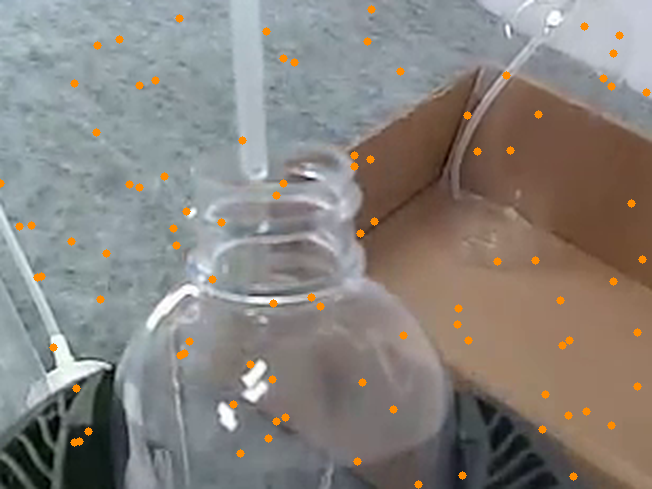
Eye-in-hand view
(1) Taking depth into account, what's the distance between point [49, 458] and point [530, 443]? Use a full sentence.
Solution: Going straight from point [49, 458] to point [530, 443] covers 56 millimeters.
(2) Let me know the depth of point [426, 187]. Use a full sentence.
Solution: The camera sees point [426, 187] at a depth of 417 millimeters.
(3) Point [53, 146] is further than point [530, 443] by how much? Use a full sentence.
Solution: Taking point [530, 443] as the reference, point [53, 146] is farther away by 274 millimeters.
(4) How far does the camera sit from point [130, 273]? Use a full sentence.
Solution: The camera is separated from point [130, 273] by 345 millimeters.
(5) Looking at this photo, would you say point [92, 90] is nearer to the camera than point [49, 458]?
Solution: no
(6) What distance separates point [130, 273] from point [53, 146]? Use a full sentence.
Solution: The distance separating point [130, 273] and point [53, 146] is roughly 77 millimeters.
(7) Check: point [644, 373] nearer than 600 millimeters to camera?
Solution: yes
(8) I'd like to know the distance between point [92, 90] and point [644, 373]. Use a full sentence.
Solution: A straight line from point [92, 90] to point [644, 373] would be 259 millimeters long.
